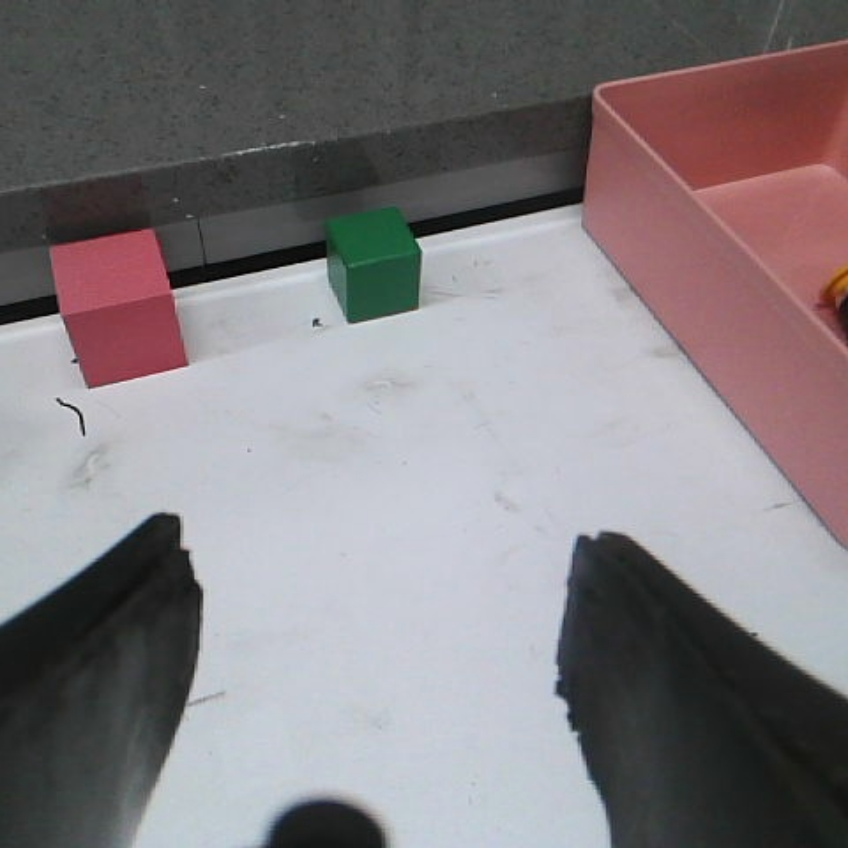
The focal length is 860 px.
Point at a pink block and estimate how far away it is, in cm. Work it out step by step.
Location: (110, 281)
Opposite edges: (102, 239), (133, 377)
Apparent span = sqrt((133 - 102)^2 + (377 - 239)^2) = 141 px
True span ≈ 8.2 cm
Depth = focal length * true span / apparent span = 860 * 8.2 / 141 = 50.0 cm
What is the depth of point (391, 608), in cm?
42.1
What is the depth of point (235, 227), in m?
0.564
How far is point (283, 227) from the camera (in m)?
0.577
